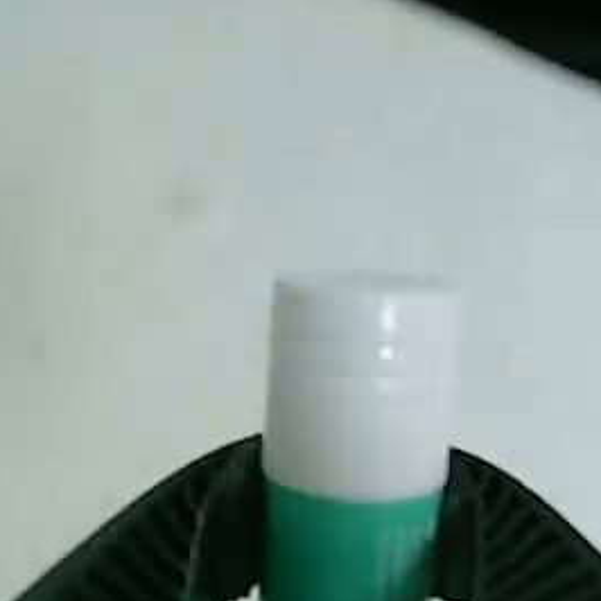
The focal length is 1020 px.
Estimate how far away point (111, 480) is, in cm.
30.8
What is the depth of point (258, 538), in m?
0.13
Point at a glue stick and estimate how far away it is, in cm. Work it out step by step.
Location: (360, 373)
Endpoints: (265, 556), (430, 569)
Apparent size = √((430 - 265)² + (569 - 556)²) = 166 px
True size ≈ 2.0 cm
Depth = focal length × true size / apparent size = 1020 × 2.0 / 166 = 12.3 cm
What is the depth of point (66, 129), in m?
0.33
